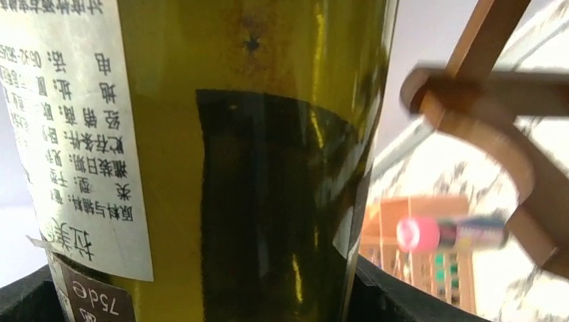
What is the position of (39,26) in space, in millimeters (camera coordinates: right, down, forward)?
(-37, -20, 62)

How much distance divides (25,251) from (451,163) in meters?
0.836

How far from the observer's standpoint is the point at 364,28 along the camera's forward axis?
73 millimetres

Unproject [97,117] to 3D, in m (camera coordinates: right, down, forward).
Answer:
(-0.029, -0.007, 0.065)

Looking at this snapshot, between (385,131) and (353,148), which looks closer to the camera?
(353,148)

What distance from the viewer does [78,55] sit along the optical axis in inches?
2.45

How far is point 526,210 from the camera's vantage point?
0.636ft

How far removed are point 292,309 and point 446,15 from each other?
51.0cm

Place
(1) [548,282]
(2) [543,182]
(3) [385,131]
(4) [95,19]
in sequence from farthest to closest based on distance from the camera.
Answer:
(3) [385,131] > (1) [548,282] > (2) [543,182] > (4) [95,19]

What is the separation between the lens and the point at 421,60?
0.600 m

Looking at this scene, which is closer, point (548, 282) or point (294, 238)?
point (294, 238)

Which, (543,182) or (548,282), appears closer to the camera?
(543,182)

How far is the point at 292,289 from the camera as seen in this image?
0.081 meters

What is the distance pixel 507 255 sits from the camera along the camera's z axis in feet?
1.837

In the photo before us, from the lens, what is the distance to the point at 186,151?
0.068 meters

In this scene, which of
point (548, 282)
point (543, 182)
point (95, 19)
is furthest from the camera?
point (548, 282)

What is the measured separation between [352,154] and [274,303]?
0.031 m

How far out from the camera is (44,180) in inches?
2.84

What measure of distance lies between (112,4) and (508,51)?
0.602 metres

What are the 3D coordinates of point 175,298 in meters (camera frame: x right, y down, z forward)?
(-0.020, 0.025, 0.075)

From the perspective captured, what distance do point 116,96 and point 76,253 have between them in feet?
0.102

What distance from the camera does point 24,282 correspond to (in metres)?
0.093

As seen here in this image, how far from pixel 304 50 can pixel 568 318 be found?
1.757ft
